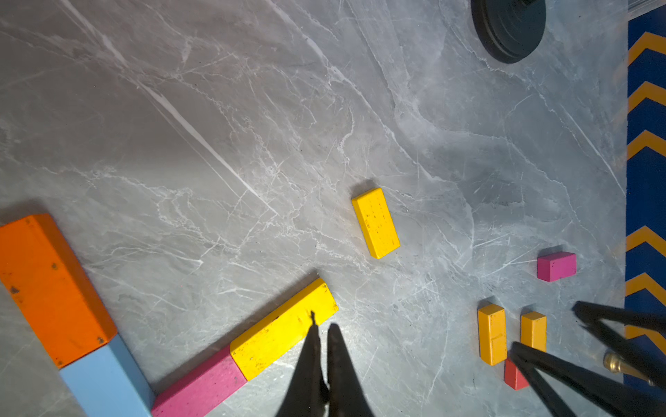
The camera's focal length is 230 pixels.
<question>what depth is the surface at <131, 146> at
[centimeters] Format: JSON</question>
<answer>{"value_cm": 17.1}</answer>
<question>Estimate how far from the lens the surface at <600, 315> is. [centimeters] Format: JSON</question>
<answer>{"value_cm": 20.4}</answer>
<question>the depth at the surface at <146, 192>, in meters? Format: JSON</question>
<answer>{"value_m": 0.174}</answer>
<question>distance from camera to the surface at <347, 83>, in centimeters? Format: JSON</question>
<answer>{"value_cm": 22.7}</answer>
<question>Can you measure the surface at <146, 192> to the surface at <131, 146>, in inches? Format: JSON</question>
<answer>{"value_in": 1.3}</answer>
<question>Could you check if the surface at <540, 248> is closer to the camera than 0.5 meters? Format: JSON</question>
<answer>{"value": true}</answer>
